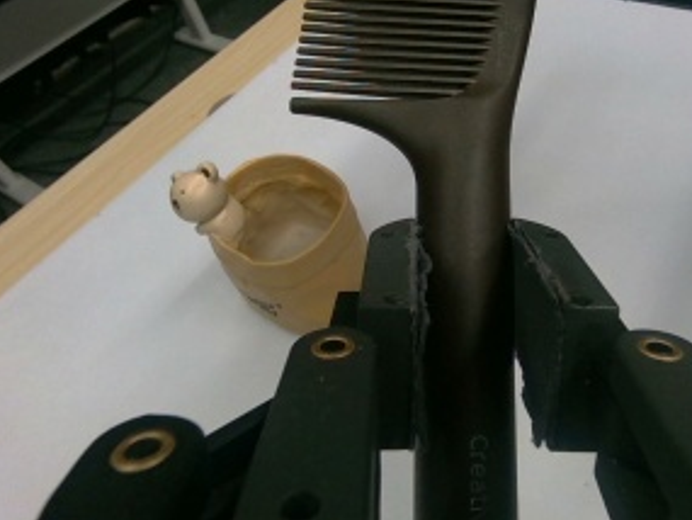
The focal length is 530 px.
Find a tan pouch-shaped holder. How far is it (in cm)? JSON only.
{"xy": [295, 261], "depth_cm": 24.3}
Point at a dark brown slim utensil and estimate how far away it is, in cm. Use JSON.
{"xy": [418, 3], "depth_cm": 9.4}
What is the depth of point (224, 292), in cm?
32.9
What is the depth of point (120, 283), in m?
0.345
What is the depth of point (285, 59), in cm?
47.9
